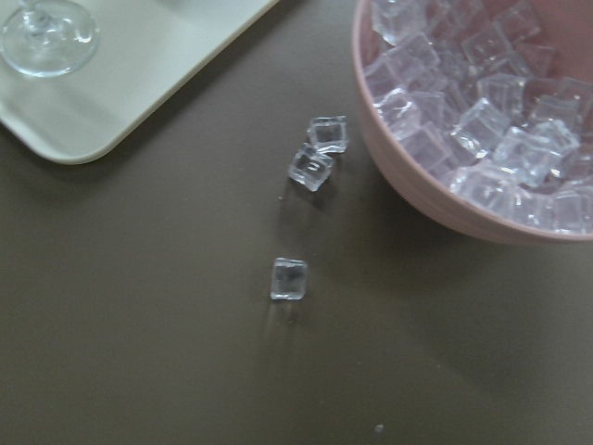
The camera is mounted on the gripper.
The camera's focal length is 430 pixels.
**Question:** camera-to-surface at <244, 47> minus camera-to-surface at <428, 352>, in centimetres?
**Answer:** 6.0

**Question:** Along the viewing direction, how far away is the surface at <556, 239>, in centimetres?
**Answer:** 20.0

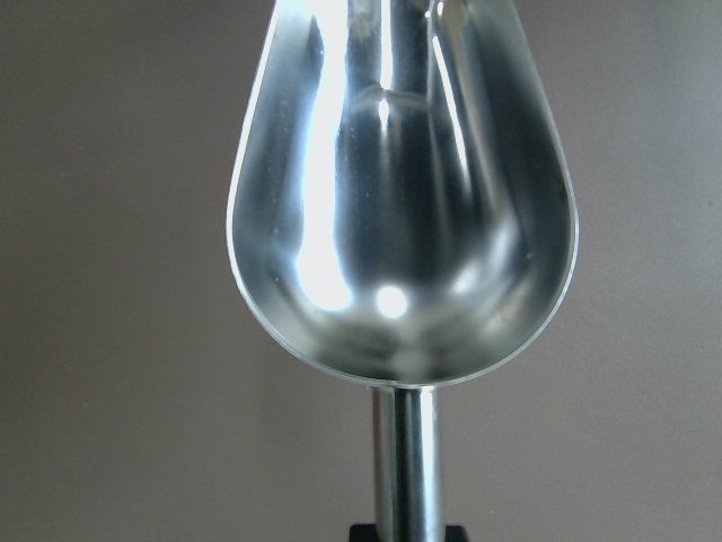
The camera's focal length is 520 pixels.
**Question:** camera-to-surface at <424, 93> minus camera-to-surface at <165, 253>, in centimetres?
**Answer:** -9.9

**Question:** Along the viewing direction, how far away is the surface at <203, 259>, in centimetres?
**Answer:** 26.4

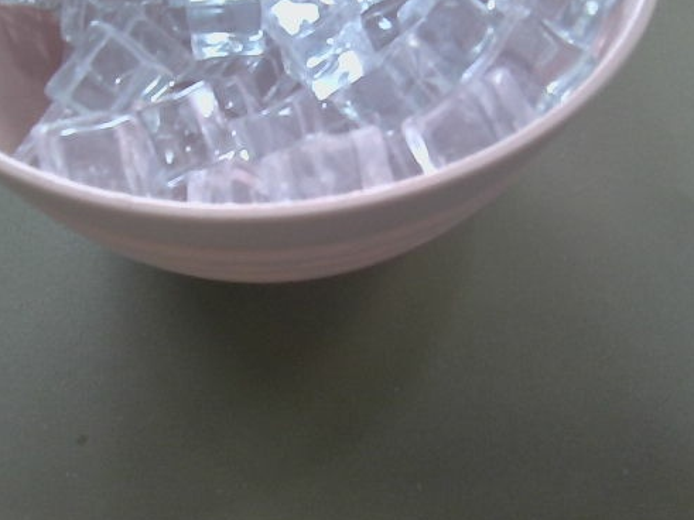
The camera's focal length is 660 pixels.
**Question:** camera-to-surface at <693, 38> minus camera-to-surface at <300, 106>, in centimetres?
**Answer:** 10.1

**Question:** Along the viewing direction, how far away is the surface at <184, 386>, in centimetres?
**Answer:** 20.2

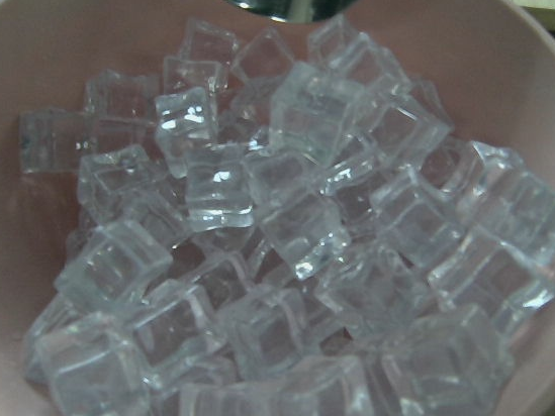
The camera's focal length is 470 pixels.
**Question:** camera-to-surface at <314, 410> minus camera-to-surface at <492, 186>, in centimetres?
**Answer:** -3.6

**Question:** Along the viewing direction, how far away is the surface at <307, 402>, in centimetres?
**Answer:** 11.4

